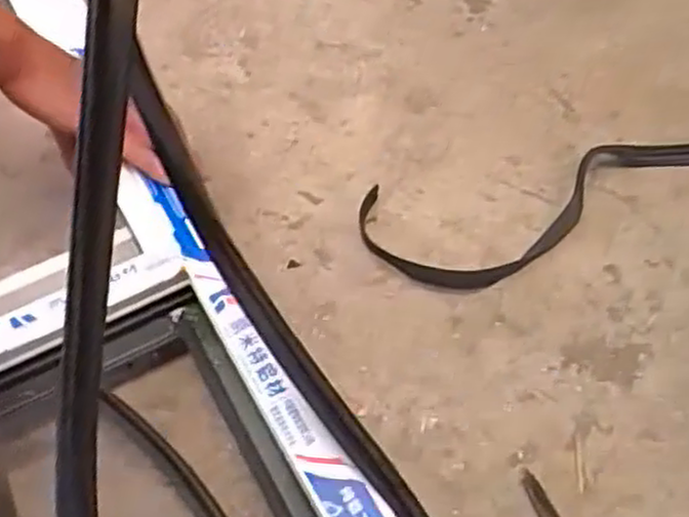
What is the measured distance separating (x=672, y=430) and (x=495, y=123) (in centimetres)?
34.7

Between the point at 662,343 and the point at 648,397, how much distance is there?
54 millimetres

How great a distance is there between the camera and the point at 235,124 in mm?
821

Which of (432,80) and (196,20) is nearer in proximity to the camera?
(432,80)

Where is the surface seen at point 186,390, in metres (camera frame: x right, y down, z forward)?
(-0.131, 0.109, 0.641)

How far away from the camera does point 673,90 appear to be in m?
0.789

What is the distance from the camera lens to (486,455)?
1.939 ft

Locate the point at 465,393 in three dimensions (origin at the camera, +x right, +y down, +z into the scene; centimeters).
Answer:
(9.7, 10.7, 62.0)

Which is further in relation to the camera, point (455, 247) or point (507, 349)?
point (455, 247)

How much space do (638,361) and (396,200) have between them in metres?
0.257

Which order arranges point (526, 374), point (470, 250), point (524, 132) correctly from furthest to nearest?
1. point (524, 132)
2. point (470, 250)
3. point (526, 374)

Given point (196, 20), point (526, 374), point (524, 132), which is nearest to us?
point (526, 374)

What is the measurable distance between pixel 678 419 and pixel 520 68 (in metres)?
0.398

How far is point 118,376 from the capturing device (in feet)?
2.090

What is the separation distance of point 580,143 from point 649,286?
0.166 metres

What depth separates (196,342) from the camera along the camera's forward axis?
0.603m

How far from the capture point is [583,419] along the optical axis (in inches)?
23.84

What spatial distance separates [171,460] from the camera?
0.573 metres

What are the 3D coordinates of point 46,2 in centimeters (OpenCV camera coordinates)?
(-32.1, -27.6, 83.6)

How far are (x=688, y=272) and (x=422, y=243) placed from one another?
9.04 inches

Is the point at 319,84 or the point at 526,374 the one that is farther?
the point at 319,84

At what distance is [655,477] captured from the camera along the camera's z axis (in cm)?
57.7

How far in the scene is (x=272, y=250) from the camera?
71.1cm
